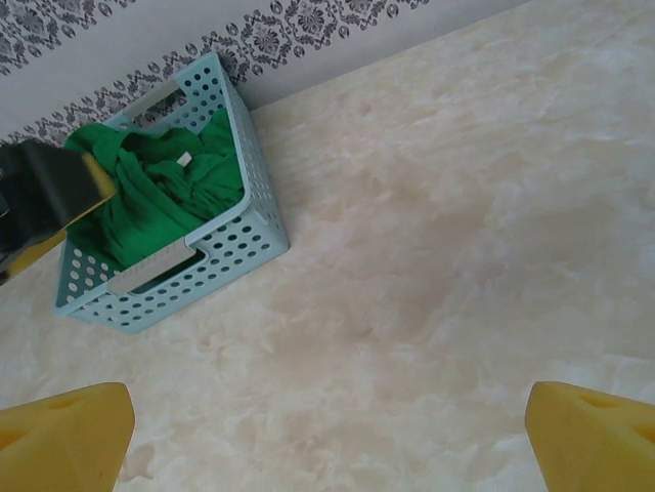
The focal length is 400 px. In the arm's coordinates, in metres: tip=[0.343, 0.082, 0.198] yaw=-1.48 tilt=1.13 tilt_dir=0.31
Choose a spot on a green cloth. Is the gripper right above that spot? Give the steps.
Green cloth: pixel (165, 199)
Spot straight below the gripper: (465, 483)
Error right in the picture ≈ -0.204 m
Error up in the picture ≈ 0.226 m
Picture right, in the arm's axes = (cos(yaw), sin(yaw)) = (cos(-1.48), sin(-1.48)) = (0.091, -0.996)
Picture up, in the arm's axes = (-sin(yaw), cos(yaw)) = (0.996, 0.091)
Move = error right * picture right + error up * picture up = -0.204 * (0.091, -0.996) + 0.226 * (0.996, 0.091) = (0.207, 0.224) m
New position = tip + move = (0.343, 0.082) + (0.207, 0.224) = (0.550, 0.306) m
Length of the move = sqrt(0.207^2 + 0.224^2) = 0.305 m
Lined up (within 0.02 m)? 0.305 >= 0.02, so no
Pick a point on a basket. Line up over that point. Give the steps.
Basket: pixel (128, 299)
Spot straight below the gripper: (465, 483)
Error right in the picture ≈ -0.252 m
Error up in the picture ≈ 0.150 m
Picture right, in the arm's axes = (cos(yaw), sin(yaw)) = (cos(-1.48), sin(-1.48)) = (0.091, -0.996)
Picture up, in the arm's axes = (-sin(yaw), cos(yaw)) = (0.996, 0.091)
Move = error right * picture right + error up * picture up = -0.252 * (0.091, -0.996) + 0.150 * (0.996, 0.091) = (0.126, 0.265) m
New position = tip + move = (0.343, 0.082) + (0.126, 0.265) = (0.469, 0.347) m
Length of the move = sqrt(0.126^2 + 0.265^2) = 0.293 m
Lined up before the move (within 0.02 m)? 0.293 >= 0.02, so no
